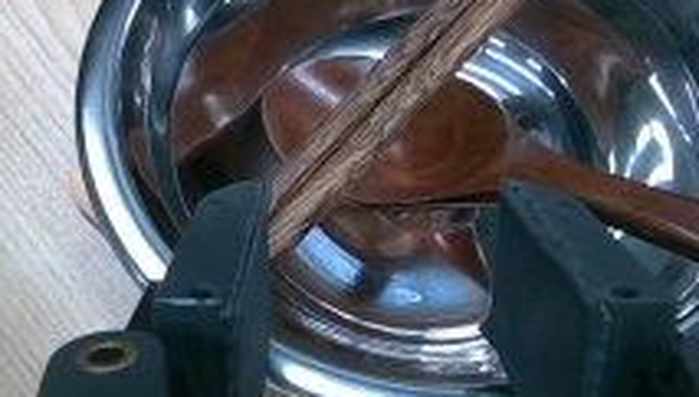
Prompt: depth of the steel bowl at x=119, y=11
Report lengths in centimeters.
Response: 14.0cm

Prompt: depth of the surface at x=119, y=287
Report lengths in centimeters.
Response: 16.6cm

Prompt: depth of the surface at x=77, y=208
Report lengths in centimeters.
Response: 17.5cm

Prompt: depth of the surface at x=438, y=168
Report lengths in centimeters.
Response: 14.2cm

Prompt: depth of the surface at x=457, y=375
Report lengths in centimeters.
Response: 10.0cm

Prompt: depth of the surface at x=172, y=372
Report lengths in centimeters.
Response: 7.3cm

Prompt: I'd like the distance from the camera to the surface at x=313, y=290. Report lengths in centimeters.
Response: 13.9cm

